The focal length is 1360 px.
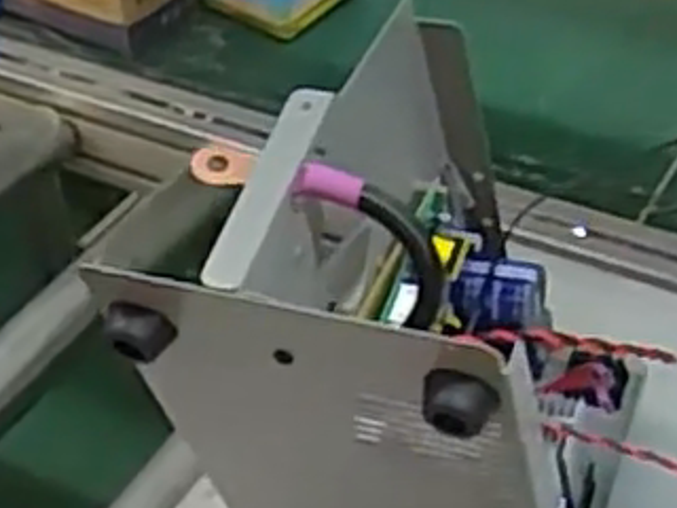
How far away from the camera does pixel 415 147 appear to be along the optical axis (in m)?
0.613

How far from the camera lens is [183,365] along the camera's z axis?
0.514 meters

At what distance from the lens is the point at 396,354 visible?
439mm

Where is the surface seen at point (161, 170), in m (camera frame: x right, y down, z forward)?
(-0.136, -0.064, 1.056)

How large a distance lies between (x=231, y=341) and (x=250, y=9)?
0.640m

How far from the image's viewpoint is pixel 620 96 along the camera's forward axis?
1035 millimetres

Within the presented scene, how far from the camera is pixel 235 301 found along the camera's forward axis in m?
0.451

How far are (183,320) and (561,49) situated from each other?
67.5 centimetres

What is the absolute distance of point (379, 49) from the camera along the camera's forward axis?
0.562m

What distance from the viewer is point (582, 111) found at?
103.5 cm

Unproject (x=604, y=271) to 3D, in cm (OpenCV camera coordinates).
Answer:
(16.6, 1.1, 84.7)

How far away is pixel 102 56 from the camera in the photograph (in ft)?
3.561

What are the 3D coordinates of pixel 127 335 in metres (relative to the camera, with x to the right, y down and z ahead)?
(-0.074, 0.029, 0.479)

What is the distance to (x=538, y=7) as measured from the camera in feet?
3.654
